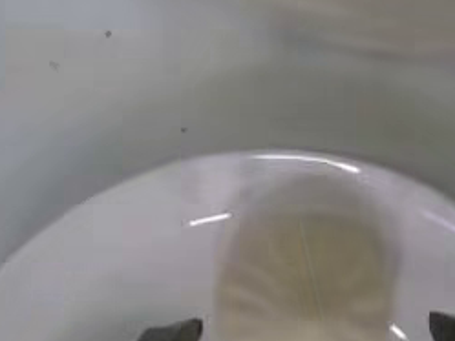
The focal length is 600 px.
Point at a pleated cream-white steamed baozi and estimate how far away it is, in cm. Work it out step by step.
Pixel: (306, 267)
Edge pixels: (216, 297), (391, 297)
Apparent size = 391 - 216 = 175 px
Real size ≈ 8.3 cm
Depth = focal length × real size / apparent size = 600 × 8.3 / 175 = 28.5 cm
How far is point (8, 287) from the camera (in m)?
0.26
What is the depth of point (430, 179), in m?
0.31
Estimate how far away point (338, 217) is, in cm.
28.3
